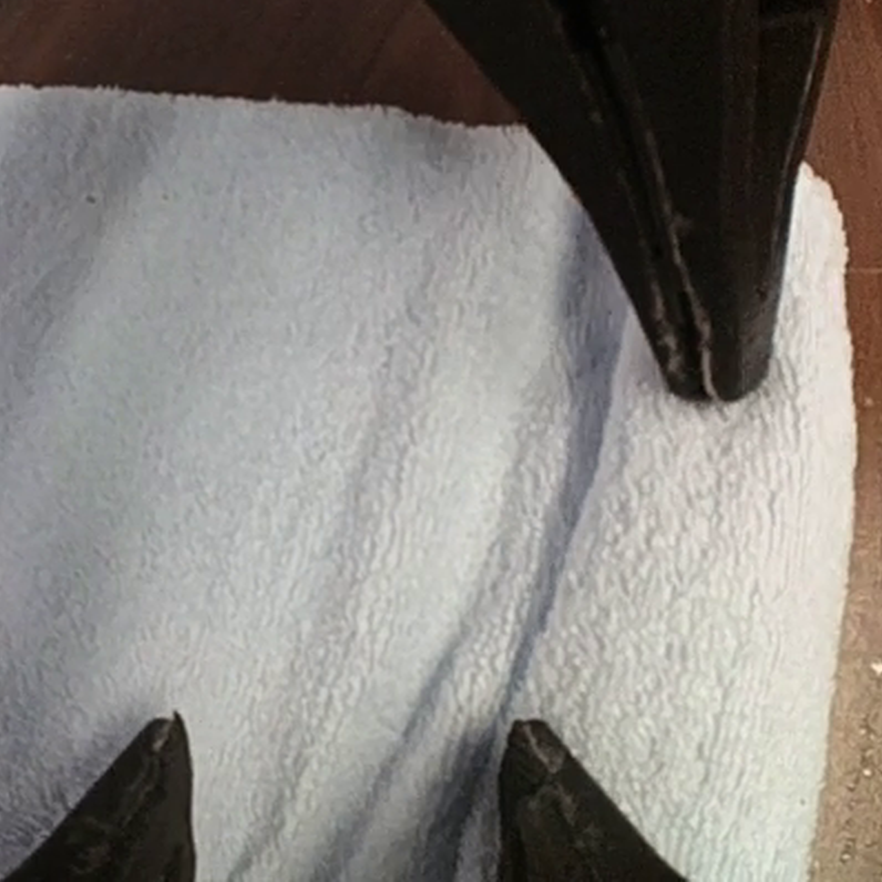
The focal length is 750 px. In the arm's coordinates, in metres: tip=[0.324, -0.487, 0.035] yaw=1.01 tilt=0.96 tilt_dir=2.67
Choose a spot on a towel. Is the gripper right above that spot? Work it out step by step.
Towel: pixel (114, 411)
Spot straight below the gripper: (354, 759)
Offset right in the image ≈ -0.043 m
Offset up in the image ≈ 0.058 m
Image right, in the arm's axes = (cos(yaw), sin(yaw)) = (cos(1.01), sin(1.01)) = (0.532, 0.847)
Image up, in the arm's axes = (-sin(yaw), cos(yaw)) = (-0.847, 0.532)
Move = offset right × image right + offset up × image up = -0.043 × (0.532, 0.847) + 0.058 × (-0.847, 0.532) = (-0.072, -0.006) m
Target = tip + move = (0.324, -0.487) + (-0.072, -0.006) = (0.252, -0.493) m
Length of the move = √((-0.072)² + (-0.006)²) = 0.072 m
Lined up (within 0.02 m)? 0.072 ≥ 0.02, so no
